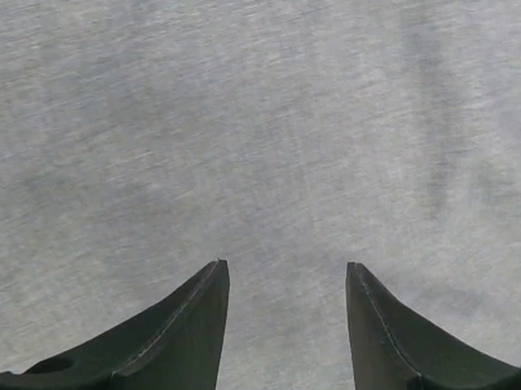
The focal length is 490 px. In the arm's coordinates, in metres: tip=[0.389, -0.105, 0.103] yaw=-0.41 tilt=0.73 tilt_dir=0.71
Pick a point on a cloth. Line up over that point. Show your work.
Cloth: pixel (442, 95)
Where the gripper would land: (224, 210)
Offset right in the picture ≈ 0.116 m
Offset up in the picture ≈ 0.052 m
Picture right, in the arm's axes = (cos(yaw), sin(yaw)) = (cos(-0.41), sin(-0.41)) = (0.917, -0.399)
Picture up, in the arm's axes = (-sin(yaw), cos(yaw)) = (0.399, 0.917)
Move = offset right * picture right + offset up * picture up = 0.116 * (0.917, -0.399) + 0.052 * (0.399, 0.917) = (0.127, 0.001) m
Goal = tip + move = (0.389, -0.105) + (0.127, 0.001) = (0.516, -0.104) m
Distance to move = sqrt(0.127^2 + 0.001^2) = 0.127 m
Already lined up (within 0.02 m)? 0.127 >= 0.02, so no
